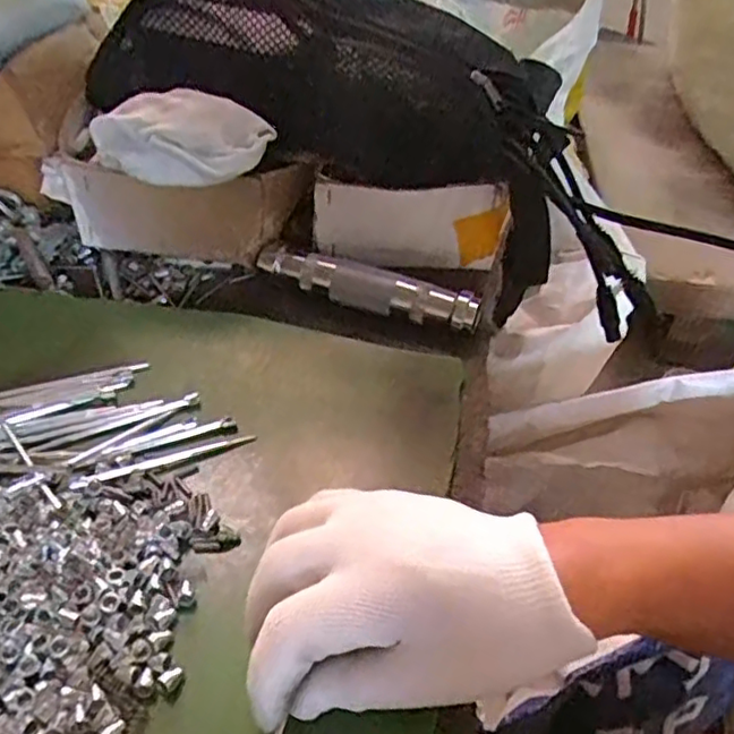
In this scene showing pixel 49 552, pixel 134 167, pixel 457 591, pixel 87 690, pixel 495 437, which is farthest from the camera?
pixel 495 437

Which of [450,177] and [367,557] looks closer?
[367,557]

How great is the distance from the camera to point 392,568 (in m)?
0.24

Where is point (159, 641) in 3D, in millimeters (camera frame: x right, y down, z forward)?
(-84, 111, 280)

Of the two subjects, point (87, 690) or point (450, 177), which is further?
point (450, 177)

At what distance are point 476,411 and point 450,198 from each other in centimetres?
13.7

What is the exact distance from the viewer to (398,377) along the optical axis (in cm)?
39.4

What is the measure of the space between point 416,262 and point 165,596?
0.876ft

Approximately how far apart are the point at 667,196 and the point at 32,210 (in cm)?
122.7

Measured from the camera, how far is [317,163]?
0.43 m

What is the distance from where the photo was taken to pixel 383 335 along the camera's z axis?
428 millimetres

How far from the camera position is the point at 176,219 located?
432 mm

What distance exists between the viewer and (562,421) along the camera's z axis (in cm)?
57.8

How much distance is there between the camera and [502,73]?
40.9 centimetres

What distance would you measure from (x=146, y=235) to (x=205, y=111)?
9.1 centimetres

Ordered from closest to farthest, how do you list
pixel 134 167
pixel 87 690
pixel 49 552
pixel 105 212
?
1. pixel 87 690
2. pixel 49 552
3. pixel 134 167
4. pixel 105 212

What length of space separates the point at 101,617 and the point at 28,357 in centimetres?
17.0

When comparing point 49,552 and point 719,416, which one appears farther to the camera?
point 719,416

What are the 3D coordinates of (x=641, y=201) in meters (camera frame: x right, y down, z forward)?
(0.537, -0.325, 1.362)

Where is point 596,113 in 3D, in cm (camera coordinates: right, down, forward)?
(48.6, -53.7, 147.6)

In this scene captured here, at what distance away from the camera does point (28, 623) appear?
0.915ft

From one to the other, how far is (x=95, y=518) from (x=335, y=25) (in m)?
0.30

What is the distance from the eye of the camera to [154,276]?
443 millimetres
